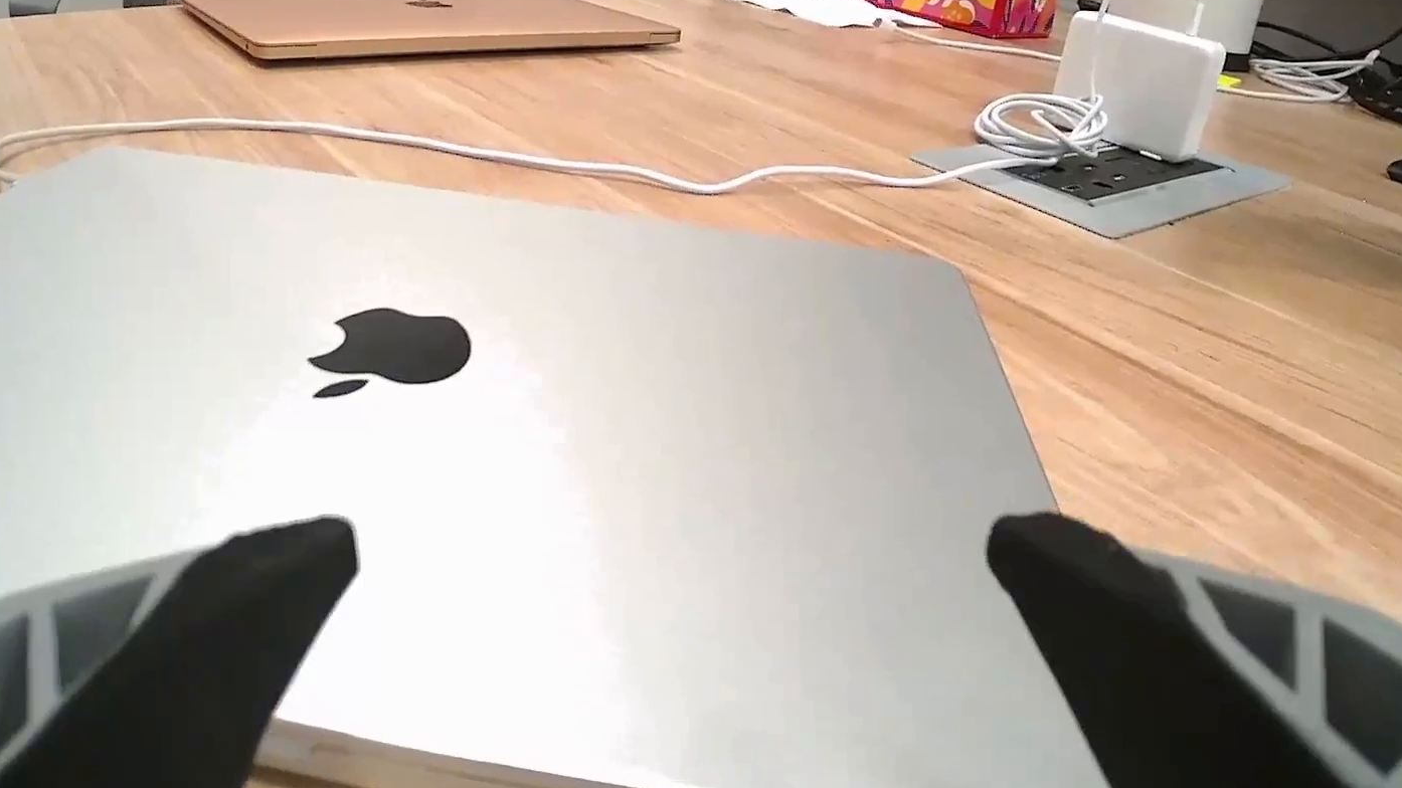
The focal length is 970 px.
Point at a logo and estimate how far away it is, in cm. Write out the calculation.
Pixel: (396, 348)
Opposite edges: (310, 359), (468, 336)
Apparent size = sqrt((468 - 310)**2 + (359 - 336)**2) = 160 px
Real size ~ 3.9 cm
Depth = focal length * real size / apparent size = 970 * 3.9 / 160 = 23.6 cm
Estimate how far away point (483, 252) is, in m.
0.296
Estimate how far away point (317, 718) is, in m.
0.138
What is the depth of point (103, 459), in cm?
18.5
